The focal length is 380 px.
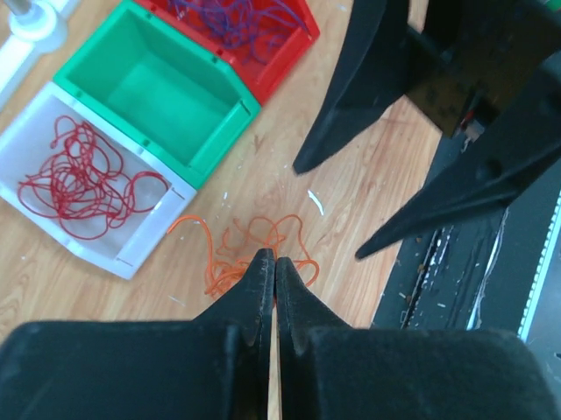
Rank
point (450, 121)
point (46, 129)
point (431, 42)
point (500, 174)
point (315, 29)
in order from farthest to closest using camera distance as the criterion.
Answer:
1. point (315, 29)
2. point (46, 129)
3. point (450, 121)
4. point (431, 42)
5. point (500, 174)

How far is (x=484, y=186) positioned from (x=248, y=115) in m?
0.323

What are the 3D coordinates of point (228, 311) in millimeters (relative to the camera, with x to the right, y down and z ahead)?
(-12, 23, 87)

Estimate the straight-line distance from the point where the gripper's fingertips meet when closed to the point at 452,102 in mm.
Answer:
118

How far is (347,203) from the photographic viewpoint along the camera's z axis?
448 millimetres

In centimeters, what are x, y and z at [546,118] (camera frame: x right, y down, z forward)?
(8.3, -2.9, 11.8)

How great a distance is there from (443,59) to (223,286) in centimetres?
33.0

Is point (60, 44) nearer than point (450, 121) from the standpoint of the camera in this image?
No

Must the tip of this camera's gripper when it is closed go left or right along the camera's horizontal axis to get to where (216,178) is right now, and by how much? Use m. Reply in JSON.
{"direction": "left", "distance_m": 0.073}

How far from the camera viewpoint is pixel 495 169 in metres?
0.141

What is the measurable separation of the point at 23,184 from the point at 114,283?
0.143 m

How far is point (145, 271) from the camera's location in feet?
1.406

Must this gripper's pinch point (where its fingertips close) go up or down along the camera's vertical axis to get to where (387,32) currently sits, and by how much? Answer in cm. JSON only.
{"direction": "up", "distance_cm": 9.8}

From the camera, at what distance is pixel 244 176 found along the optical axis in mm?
451

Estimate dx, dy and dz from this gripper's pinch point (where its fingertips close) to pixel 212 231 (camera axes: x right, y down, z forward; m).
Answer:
(-0.077, 0.005, 0.289)

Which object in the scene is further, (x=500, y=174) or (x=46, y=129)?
(x=46, y=129)

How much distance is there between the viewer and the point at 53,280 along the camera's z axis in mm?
424

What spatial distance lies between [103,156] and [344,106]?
34.6 cm

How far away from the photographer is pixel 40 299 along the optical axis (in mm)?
420

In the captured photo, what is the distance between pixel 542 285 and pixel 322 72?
363mm

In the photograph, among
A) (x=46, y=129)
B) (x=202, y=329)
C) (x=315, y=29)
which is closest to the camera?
(x=202, y=329)

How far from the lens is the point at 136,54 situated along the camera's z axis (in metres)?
0.456

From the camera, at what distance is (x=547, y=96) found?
0.372ft

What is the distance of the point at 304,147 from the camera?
0.205m

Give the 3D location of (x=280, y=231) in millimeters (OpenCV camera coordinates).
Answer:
(-1, 25, 440)

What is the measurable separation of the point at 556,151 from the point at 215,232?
35.3 cm
